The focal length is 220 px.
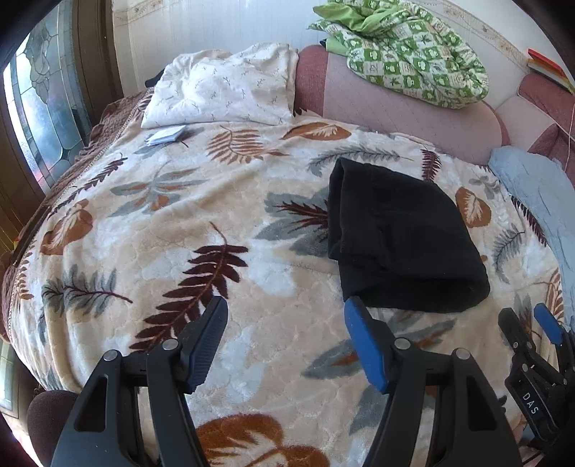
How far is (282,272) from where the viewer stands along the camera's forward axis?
21.5 cm

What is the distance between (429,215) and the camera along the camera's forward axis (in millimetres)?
219

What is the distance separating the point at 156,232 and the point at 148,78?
1069 mm

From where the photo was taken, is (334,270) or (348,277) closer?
(348,277)

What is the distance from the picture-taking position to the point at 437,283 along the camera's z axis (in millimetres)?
184

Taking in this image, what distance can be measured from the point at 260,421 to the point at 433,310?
202 mm

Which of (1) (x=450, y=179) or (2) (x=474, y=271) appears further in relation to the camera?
(1) (x=450, y=179)

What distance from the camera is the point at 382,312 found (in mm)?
195

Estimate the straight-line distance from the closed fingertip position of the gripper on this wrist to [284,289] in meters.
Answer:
0.075

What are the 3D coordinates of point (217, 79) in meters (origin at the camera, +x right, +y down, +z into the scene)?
(-0.163, -0.380, 0.397)

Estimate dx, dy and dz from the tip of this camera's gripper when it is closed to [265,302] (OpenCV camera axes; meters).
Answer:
(-0.019, 0.021, 0.065)

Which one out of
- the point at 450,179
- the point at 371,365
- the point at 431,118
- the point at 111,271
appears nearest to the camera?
the point at 371,365

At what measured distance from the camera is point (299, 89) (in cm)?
49.2

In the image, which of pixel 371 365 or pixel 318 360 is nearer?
pixel 371 365

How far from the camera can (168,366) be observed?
0.057m

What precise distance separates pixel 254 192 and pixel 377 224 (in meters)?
0.170

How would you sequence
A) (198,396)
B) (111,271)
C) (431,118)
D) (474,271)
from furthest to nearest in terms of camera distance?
(431,118) > (111,271) > (474,271) > (198,396)

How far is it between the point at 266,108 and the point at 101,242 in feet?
1.381

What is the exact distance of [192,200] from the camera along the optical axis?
261mm

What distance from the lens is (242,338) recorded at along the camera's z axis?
17.4 cm

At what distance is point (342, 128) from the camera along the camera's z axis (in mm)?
477

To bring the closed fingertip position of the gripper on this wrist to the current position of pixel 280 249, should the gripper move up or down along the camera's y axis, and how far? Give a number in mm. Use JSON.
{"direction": "up", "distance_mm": 27}

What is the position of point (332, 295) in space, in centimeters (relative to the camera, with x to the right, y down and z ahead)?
(4.4, 5.2, 20.4)

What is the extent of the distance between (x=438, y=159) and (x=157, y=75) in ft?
2.966

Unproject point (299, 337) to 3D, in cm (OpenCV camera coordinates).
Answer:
(1.1, 8.3, 17.8)

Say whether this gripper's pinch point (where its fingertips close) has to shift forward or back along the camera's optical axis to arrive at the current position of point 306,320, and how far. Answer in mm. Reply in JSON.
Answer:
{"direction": "forward", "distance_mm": 57}

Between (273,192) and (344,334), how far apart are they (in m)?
0.206
